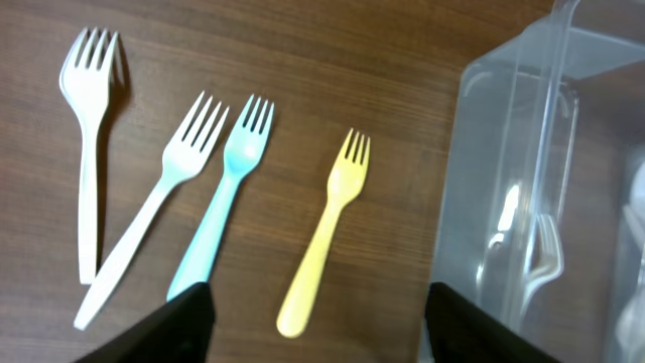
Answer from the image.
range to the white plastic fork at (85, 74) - 7.8 inches
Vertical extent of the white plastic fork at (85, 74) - 0.7 inches
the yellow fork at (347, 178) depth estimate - 9.5 inches
